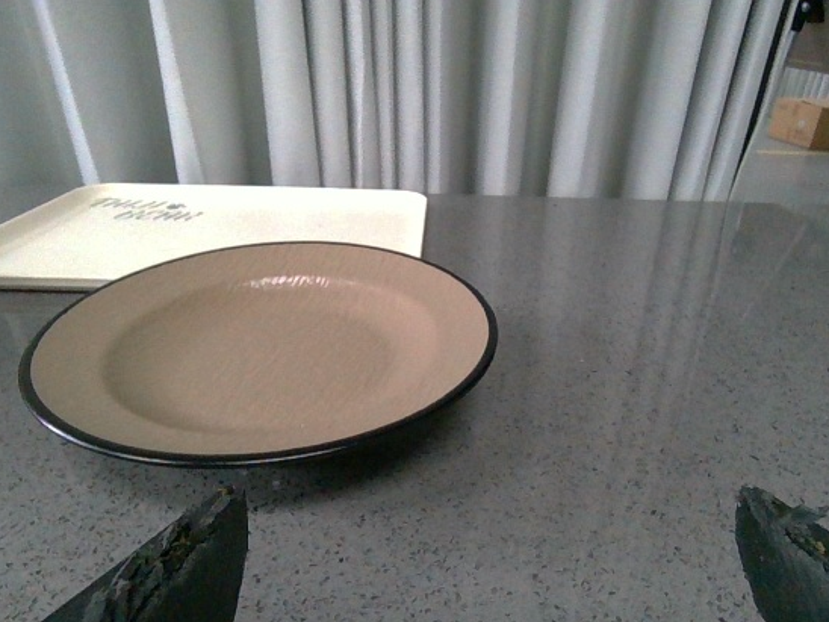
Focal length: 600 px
Still short of the plate @ [273, 353] after the jaws advance 310 mm straight ahead? Format: JSON
=> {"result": false}
Relative to my fingertips, how far to the side is the plate @ [273, 353] (mm)? Format: JSON Use signs: + is left.
=> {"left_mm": 96}
